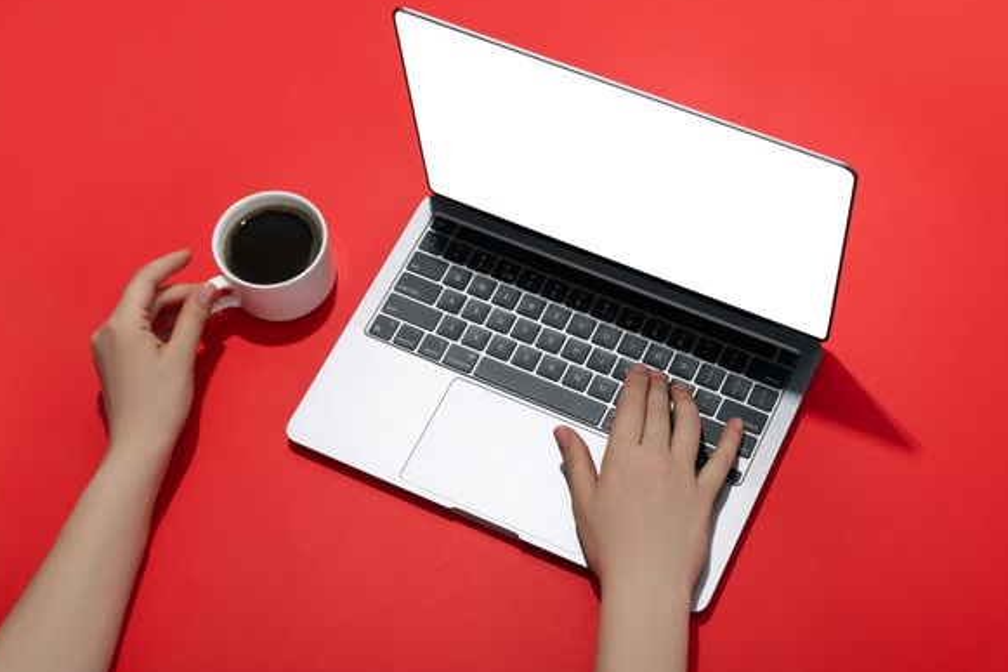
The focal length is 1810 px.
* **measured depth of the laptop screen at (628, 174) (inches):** 46.0
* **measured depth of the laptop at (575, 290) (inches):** 49.4
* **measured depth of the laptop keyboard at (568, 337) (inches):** 49.1
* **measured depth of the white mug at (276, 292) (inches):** 48.8
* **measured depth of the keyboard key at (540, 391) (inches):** 48.8
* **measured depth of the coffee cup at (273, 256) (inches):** 49.3
